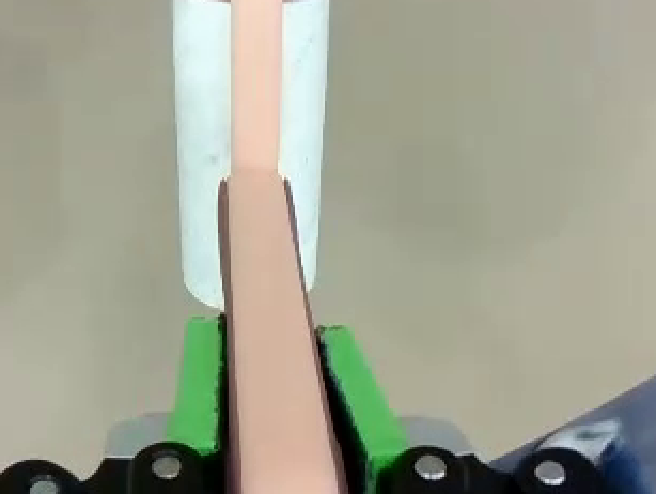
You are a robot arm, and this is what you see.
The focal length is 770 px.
A string stretched from the spot at pixel 310,165 to the spot at pixel 9,22 would measure 8 inches.
The difference in camera distance, the spot at pixel 571,26 minus the roll at 204,131, is 9 inches.
Measured from the camera, the closer of the spot at pixel 9,22 and the spot at pixel 607,217 is the spot at pixel 9,22.
From where the picture was taken, the spot at pixel 242,328 is about 5 inches away.
Taking depth into account, the roll at 204,131 and the spot at pixel 571,26 are 12 inches apart.
Comparing the spot at pixel 537,311 with the spot at pixel 310,165, the object at greater depth is the spot at pixel 537,311.
